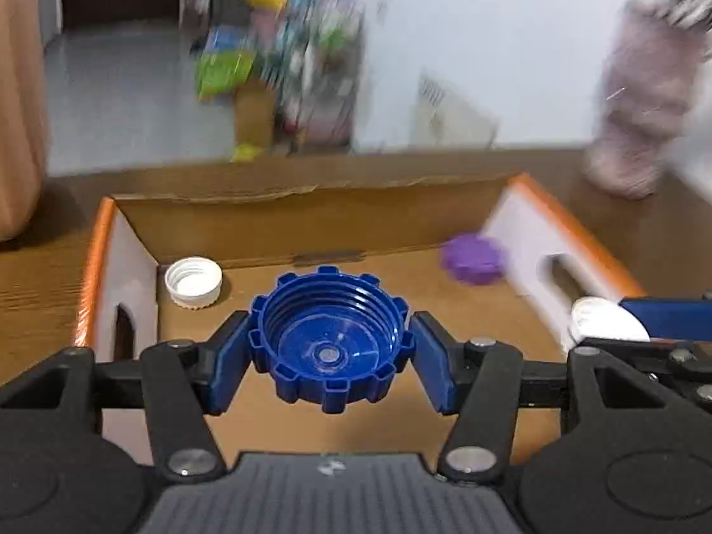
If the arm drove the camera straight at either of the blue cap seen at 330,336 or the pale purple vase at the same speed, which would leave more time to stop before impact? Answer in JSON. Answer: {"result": "the pale purple vase"}
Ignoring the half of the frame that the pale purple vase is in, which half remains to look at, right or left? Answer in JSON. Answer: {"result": "left"}
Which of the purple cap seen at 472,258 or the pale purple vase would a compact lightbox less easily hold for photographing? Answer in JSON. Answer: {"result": "the pale purple vase"}
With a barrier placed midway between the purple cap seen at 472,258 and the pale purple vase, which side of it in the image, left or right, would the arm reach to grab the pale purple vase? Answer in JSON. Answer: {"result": "right"}
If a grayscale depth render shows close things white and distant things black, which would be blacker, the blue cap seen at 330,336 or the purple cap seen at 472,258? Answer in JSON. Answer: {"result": "the purple cap"}
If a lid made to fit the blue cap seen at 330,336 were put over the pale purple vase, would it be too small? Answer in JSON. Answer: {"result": "yes"}
